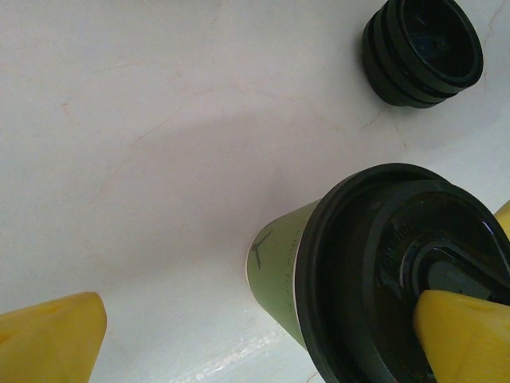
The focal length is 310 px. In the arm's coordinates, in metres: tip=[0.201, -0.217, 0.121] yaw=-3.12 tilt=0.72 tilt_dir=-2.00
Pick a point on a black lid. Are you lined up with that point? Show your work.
Black lid: pixel (374, 263)
Spot straight below the gripper: (199, 278)
Gap right in the image ~ 0.028 m
Gap up in the image ~ 0.013 m
Image right, in the arm's axes = (cos(yaw), sin(yaw)) = (cos(-3.12), sin(-3.12)) = (-1.000, -0.022)
Image up, in the arm's axes = (-sin(yaw), cos(yaw)) = (0.022, -1.000)
Move = gap right * image right + gap up * image up = 0.028 * (-1.000, -0.022) + 0.013 * (0.022, -1.000) = (-0.028, -0.014) m
Goal = tip + move = (0.201, -0.217) + (-0.028, -0.014) = (0.173, -0.231) m
Length of the move = sqrt((-0.028)**2 + (-0.014)**2) = 0.031 m
Lined up (within 0.02 m)? 0.031 >= 0.02, so no
